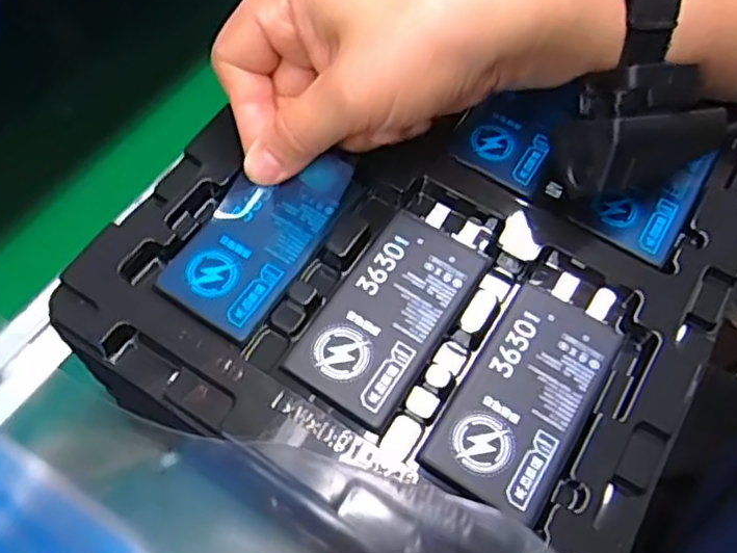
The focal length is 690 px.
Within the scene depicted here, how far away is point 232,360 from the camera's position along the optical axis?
0.798ft

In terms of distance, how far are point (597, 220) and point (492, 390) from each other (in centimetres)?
9.0

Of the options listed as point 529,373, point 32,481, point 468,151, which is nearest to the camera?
point 529,373

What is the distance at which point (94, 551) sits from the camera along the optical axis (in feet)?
1.083

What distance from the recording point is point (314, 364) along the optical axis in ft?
0.815

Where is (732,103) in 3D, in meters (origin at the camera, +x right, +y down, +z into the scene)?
(0.162, -0.077, 0.310)

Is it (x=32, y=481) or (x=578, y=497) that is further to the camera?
(x=32, y=481)

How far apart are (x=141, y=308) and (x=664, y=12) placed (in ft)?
0.720

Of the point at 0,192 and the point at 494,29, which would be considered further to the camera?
the point at 0,192

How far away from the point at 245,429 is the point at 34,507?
16.8 centimetres

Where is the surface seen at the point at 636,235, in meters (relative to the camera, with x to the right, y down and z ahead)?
(0.110, -0.017, 0.286)

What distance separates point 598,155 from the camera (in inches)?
10.06

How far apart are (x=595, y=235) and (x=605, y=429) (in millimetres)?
82

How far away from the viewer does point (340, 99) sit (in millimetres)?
233

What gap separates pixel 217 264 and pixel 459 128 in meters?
0.124

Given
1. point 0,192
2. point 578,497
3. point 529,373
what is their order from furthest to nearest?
point 0,192 > point 529,373 > point 578,497

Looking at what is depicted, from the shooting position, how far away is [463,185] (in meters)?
0.290

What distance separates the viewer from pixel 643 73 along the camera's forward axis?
0.821 feet

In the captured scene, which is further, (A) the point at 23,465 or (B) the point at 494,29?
(A) the point at 23,465

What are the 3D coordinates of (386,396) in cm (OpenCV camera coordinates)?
(0.6, 4.3, 24.5)

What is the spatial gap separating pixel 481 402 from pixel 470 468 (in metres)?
0.024

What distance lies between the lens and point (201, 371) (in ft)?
0.789

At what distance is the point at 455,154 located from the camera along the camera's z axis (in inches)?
11.79
